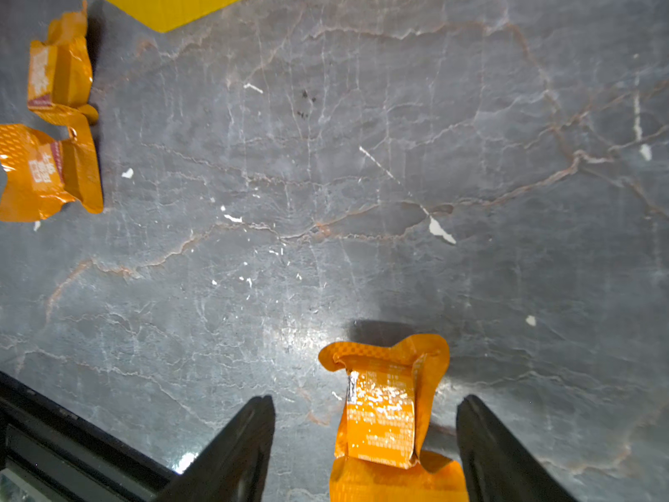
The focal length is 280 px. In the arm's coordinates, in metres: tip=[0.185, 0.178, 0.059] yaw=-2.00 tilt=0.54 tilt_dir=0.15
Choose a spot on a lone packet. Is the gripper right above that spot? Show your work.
Lone packet: at (383, 417)
Spot straight below the gripper: (391, 365)
Gap right in the picture ~ -0.003 m
Gap up in the picture ~ -0.022 m
Picture right, in the arm's axes = (cos(yaw), sin(yaw)) = (cos(-2.00), sin(-2.00)) = (-0.416, -0.909)
Picture up, in the arm's axes = (-sin(yaw), cos(yaw)) = (0.909, -0.416)
Move = gap right * picture right + gap up * picture up = -0.003 * (-0.416, -0.909) + (-0.022) * (0.909, -0.416) = (-0.019, 0.012) m
New position = tip + move = (0.185, 0.178) + (-0.019, 0.012) = (0.166, 0.190) m
Distance to move = sqrt((-0.019)**2 + 0.012**2) = 0.022 m
Lined up (within 0.02 m)? 0.022 >= 0.02, so no
